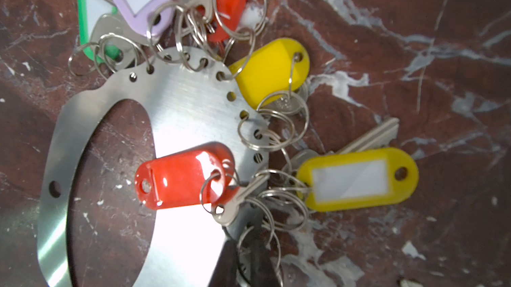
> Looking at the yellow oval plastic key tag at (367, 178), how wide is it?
It measures about 2.2 centimeters.
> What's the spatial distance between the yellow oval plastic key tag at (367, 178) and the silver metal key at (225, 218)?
It's about 6.3 centimeters.
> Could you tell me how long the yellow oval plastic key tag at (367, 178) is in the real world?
Estimated 4.4 centimeters.
